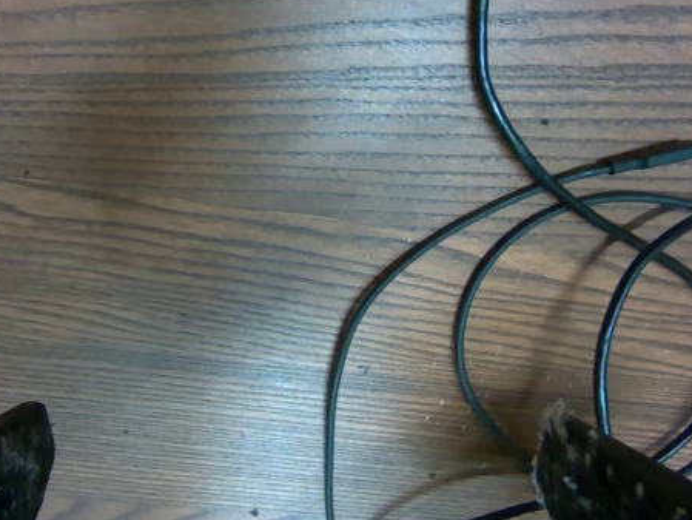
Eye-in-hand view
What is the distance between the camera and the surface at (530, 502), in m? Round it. ~0.28 m
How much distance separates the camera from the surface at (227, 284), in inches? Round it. ~8 in
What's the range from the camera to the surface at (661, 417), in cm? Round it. ~27 cm
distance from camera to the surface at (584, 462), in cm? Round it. ~8 cm
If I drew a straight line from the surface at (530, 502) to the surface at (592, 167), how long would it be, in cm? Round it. ~18 cm
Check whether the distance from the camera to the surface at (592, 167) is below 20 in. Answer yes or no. yes
